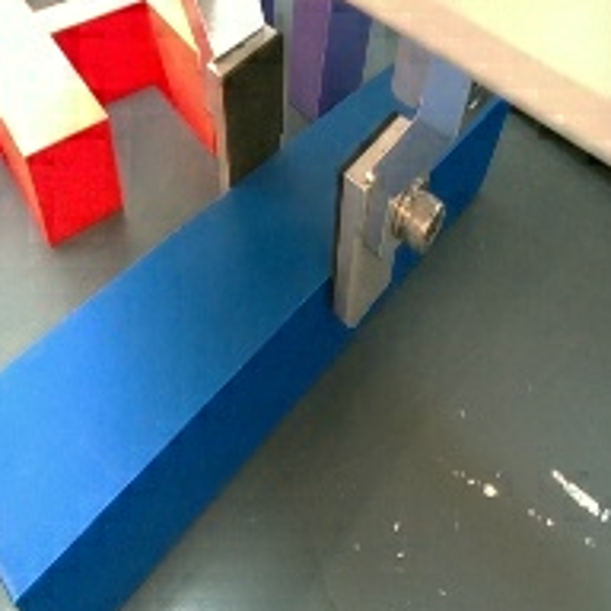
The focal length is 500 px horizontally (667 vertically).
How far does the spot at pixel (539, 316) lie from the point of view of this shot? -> About 0.186 m.
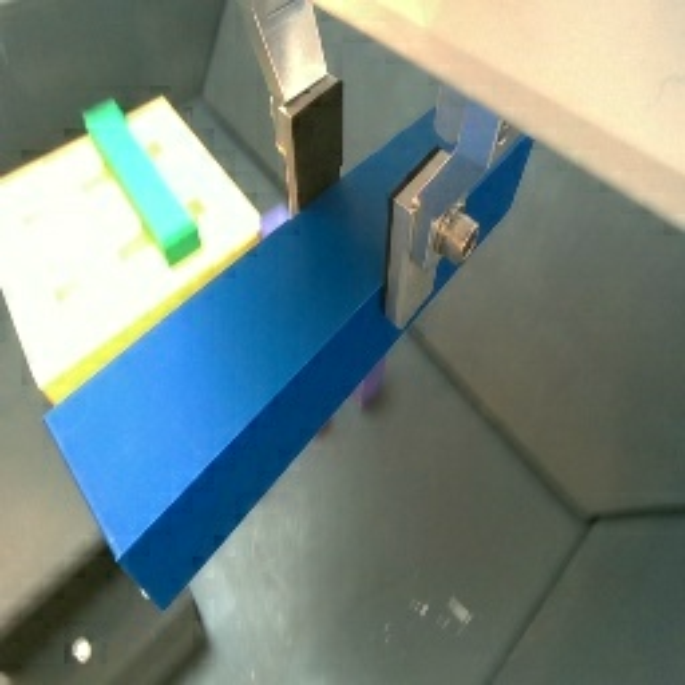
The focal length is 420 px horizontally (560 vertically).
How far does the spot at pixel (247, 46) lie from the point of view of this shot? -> About 0.565 m.
